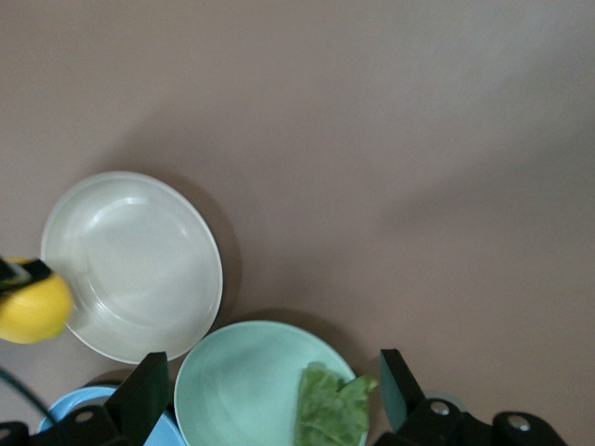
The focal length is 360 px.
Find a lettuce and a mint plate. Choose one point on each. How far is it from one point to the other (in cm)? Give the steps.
Lettuce: pixel (330, 404), depth: about 34.4 cm
Mint plate: pixel (237, 381), depth: about 38.0 cm
Gap across the image: about 9.6 cm
Depth gap = 38.0 - 34.4 = 3.6 cm
Distance = sqrt(gap across the image^2 + depth gap^2) = sqrt(9.6^2 + 3.6^2) = 10.3 cm
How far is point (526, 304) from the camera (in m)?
0.313
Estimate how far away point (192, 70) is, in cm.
32.8
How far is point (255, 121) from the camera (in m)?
0.326
